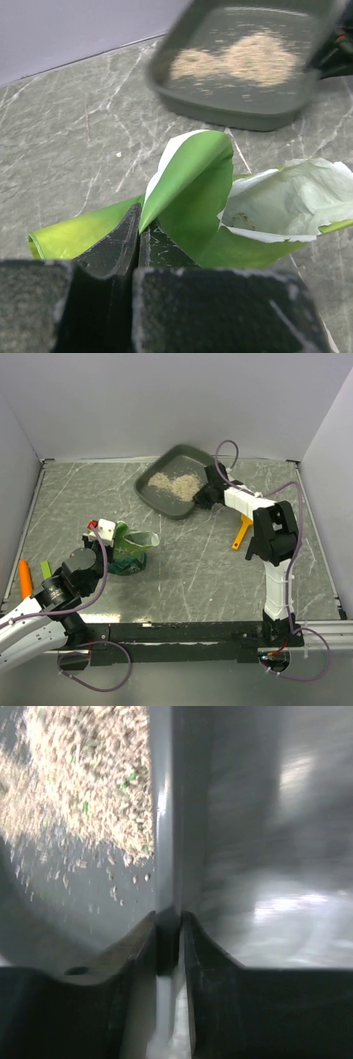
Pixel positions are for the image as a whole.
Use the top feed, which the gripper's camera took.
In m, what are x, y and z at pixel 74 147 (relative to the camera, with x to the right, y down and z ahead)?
(-0.176, -0.050, 0.480)

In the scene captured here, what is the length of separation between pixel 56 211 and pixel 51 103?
9.56 inches

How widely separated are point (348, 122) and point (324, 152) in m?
0.068

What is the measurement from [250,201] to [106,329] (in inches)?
6.22

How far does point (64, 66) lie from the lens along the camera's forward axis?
604 millimetres

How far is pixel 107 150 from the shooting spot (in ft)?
1.535

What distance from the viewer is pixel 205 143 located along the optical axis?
0.130 m

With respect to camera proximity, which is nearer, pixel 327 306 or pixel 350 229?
pixel 327 306

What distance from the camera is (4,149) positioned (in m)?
0.498

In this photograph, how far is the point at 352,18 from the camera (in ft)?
1.143

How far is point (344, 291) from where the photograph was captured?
326mm

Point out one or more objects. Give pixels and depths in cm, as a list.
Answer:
- litter box [230, 110]: 40.2 cm
- bag [201, 199]: 14.7 cm

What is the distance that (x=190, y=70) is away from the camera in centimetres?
54.2

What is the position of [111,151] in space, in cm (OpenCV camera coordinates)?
(-10.7, -4.2, 46.6)

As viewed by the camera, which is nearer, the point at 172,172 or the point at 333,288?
the point at 172,172

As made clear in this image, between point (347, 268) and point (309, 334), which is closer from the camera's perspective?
point (309, 334)

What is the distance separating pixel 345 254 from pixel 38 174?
0.449m

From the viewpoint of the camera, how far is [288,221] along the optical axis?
199 mm
